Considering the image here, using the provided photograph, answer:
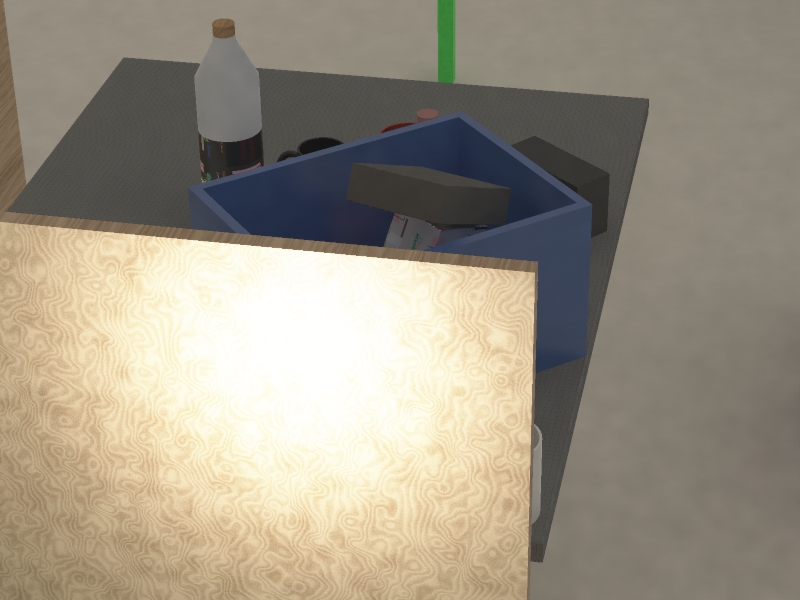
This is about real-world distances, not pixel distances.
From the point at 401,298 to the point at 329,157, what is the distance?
2.372ft

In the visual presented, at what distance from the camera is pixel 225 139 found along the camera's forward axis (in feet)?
9.090

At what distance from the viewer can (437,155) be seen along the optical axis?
269.4cm

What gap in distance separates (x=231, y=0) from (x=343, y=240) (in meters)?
2.689

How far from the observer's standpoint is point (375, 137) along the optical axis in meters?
2.636

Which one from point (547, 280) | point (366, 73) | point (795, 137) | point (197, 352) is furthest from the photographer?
point (366, 73)

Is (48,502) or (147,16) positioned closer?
(48,502)

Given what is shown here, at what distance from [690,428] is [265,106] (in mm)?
985

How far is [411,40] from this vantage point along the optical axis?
5026 mm

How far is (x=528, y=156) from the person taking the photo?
2.858 m

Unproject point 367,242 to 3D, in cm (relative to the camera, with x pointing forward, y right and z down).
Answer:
(270.0, -4.3, -7.6)

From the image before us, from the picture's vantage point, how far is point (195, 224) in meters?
2.542

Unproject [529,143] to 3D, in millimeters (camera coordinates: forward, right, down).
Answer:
(2892, 184, -222)

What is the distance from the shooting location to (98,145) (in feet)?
10.190

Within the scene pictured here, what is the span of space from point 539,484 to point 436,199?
0.367 m

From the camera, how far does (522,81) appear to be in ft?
15.813

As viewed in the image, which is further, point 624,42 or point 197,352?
point 624,42

